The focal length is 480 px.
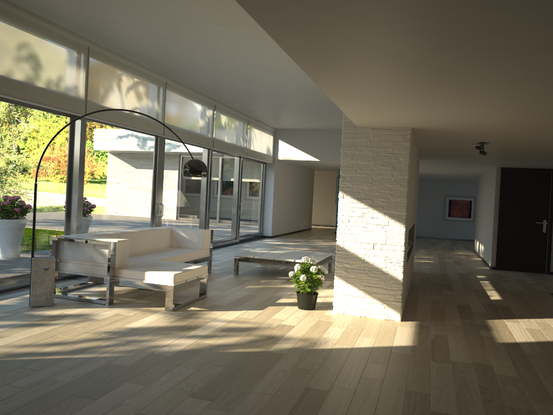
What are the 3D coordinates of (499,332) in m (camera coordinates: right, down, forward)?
(2.15, 1.26, 4.62)

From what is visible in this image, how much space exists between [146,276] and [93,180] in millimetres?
2203

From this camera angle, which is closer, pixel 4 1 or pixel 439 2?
pixel 439 2

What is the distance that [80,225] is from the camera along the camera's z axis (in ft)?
20.2

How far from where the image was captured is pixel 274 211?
13.5 metres

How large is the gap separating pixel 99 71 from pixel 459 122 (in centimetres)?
456

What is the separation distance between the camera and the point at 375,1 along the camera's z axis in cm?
180

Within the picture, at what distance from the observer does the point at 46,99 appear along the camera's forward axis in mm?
5479

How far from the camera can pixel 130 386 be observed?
9.56 feet

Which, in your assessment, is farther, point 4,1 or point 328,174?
point 328,174

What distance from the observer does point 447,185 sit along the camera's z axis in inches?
638

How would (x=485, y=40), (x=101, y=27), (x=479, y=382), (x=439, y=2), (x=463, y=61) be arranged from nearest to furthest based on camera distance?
(x=439, y=2) → (x=485, y=40) → (x=463, y=61) → (x=479, y=382) → (x=101, y=27)

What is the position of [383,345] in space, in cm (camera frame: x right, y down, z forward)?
(89, 120, 400)

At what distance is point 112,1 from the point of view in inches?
188

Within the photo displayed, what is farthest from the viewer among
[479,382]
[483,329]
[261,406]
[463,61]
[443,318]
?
[443,318]

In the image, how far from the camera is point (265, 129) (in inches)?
499

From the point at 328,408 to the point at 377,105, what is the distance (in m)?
2.24

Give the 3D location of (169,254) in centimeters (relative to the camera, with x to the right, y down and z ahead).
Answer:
(-138, 69, 618)

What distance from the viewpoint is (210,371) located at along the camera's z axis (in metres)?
3.22

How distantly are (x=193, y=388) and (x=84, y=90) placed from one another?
4480mm

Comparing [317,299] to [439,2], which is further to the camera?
[317,299]

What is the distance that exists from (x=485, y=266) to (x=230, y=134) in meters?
5.94

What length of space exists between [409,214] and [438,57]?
3078mm
